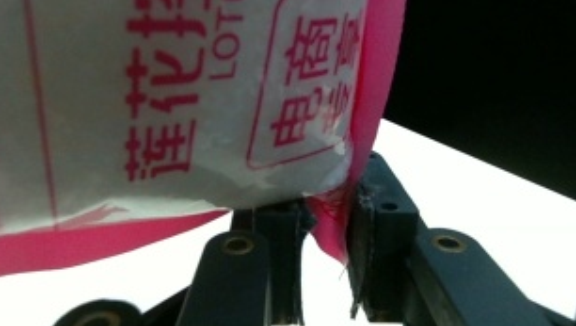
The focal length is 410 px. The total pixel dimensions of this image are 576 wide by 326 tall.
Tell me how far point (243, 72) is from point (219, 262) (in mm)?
30

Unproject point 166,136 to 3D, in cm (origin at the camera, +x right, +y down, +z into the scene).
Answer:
(-1.8, -0.4, 6.1)

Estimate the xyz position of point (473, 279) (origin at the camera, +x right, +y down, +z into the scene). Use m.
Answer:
(0.028, 0.018, 0.062)

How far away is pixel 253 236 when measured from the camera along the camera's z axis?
0.073 meters

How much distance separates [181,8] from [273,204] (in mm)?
43

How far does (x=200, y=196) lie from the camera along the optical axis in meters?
0.073

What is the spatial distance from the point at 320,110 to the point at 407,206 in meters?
0.025

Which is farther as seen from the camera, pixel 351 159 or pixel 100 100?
pixel 351 159

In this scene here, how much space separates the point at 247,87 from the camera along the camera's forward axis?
0.202ft

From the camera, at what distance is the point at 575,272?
9.83 inches

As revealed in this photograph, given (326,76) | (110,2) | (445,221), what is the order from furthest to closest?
(445,221) > (326,76) > (110,2)

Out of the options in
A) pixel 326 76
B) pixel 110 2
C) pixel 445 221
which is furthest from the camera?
pixel 445 221

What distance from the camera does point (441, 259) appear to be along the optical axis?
0.068 m

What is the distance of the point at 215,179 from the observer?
7.1 centimetres

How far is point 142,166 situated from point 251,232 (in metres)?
0.023

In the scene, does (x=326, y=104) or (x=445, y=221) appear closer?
(x=326, y=104)

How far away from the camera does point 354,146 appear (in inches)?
3.28

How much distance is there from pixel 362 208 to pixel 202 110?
3.7 cm

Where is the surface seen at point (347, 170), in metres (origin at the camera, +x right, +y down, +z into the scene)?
(0.012, 0.001, 0.084)

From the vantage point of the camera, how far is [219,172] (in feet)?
0.231

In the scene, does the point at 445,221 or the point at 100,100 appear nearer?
the point at 100,100

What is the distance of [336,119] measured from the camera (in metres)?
0.074

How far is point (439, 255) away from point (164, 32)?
55 mm
